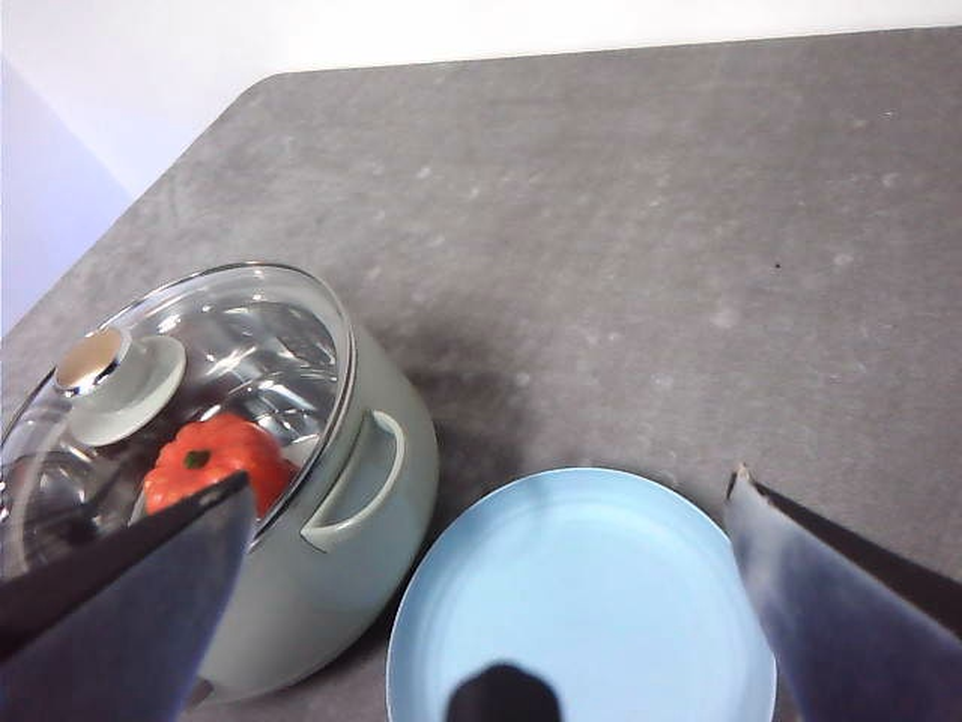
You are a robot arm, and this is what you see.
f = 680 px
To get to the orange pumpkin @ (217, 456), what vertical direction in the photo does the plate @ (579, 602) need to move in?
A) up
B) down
A
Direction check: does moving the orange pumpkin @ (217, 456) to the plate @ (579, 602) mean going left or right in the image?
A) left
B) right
B
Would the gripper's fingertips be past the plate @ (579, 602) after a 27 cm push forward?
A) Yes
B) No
A
